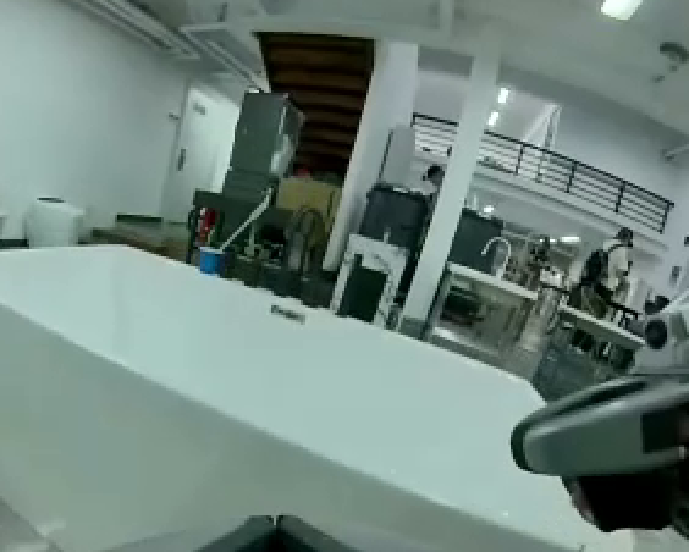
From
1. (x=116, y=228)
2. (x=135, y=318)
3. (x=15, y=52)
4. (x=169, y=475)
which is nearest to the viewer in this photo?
(x=169, y=475)

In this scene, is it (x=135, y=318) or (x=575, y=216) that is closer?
(x=135, y=318)

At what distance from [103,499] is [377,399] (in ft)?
2.483

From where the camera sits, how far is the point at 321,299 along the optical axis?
354.9cm

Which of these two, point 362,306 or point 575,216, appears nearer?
point 362,306

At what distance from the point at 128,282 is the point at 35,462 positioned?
0.787 metres

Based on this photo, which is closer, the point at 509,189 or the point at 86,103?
the point at 86,103

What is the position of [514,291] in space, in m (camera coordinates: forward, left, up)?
(2.896, -1.342, -0.098)

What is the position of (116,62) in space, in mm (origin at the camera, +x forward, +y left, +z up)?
(3556, 2471, 2585)

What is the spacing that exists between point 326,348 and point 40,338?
764mm

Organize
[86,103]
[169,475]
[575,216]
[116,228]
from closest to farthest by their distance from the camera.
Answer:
[169,475]
[86,103]
[116,228]
[575,216]

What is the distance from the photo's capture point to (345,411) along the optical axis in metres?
1.044

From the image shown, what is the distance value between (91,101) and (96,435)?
4350 millimetres

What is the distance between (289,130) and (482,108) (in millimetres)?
1941

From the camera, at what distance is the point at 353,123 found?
456.0cm

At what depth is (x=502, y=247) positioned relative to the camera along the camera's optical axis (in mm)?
3387

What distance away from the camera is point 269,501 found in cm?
40.6

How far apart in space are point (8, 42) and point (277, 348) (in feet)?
12.461

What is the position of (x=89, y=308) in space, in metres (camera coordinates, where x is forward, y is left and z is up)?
(1.064, 0.859, -0.088)

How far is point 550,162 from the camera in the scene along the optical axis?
8.798 meters

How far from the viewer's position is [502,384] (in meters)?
1.003

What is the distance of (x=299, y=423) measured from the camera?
1.056 meters

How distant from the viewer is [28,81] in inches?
102.21
